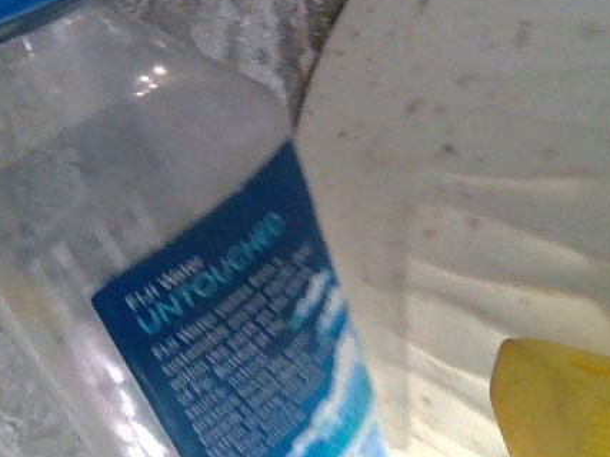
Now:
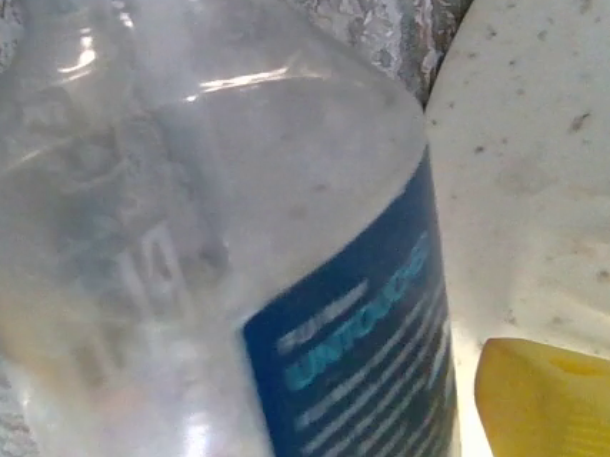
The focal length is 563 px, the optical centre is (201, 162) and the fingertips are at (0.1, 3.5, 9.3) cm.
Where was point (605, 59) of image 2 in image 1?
[432, 53]
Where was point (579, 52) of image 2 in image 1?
[414, 48]
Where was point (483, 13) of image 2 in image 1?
[350, 17]
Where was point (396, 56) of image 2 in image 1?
[274, 54]
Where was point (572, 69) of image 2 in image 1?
[409, 62]
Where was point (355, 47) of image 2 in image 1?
[234, 46]
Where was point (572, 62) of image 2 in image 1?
[409, 57]
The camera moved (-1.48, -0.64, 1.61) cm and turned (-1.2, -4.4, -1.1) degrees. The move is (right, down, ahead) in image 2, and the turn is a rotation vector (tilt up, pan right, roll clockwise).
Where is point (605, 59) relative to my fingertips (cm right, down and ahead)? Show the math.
Same point in image 1: (432, 53)
Lens distortion: small
Corrected for the turn = (432, 53) rotated by (1.2, 4.4, 1.1) degrees = (488, 42)
Disparity in x = 488 − 605 = -117 px
Pixels from centre = 488 − 201 = 287 px
Depth = (focal length × move right − pixels from centre × move ahead) ÷ disparity = (563 × (-1.48) − 287 × 1.61) ÷ (-117) = (-833.24 − 462.07) ÷ (-117) = -1295.31 ÷ (-117) = 11.1 cm
Right of the camera ≈ 8.1 cm
Down from the camera ≈ -2.1 cm
From the fingertips = (right, down, depth) − fingertips = (8.1, -2.1, 11.1) − (0.1, 3.5, 9.3) = (8.0, -5.6, 1.8) cm
Between the fingers? no
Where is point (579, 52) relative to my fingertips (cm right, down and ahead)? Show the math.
Same point in image 1: (414, 48)
Lens distortion: small
Corrected for the turn = (414, 48) rotated by (1.2, 4.4, 1.1) degrees = (468, 36)
Disparity in x = 468 − 579 = -111 px
Pixels from centre = 468 − 201 = 267 px
Depth = (focal length × move right − pixels from centre × move ahead) ÷ disparity = (563 × (-1.48) − 267 × 1.61) ÷ (-111) = (-833.24 − 429.87) ÷ (-111) = -1263.11 ÷ (-111) = 11.4 cm
Right of the camera ≈ 7.8 cm
Down from the camera ≈ -2.3 cm
From the fingertips = (right, down, depth) − fingertips = (7.8, -2.3, 11.4) − (0.1, 3.5, 9.3) = (7.7, -5.8, 2.1) cm
Between the fingers? no
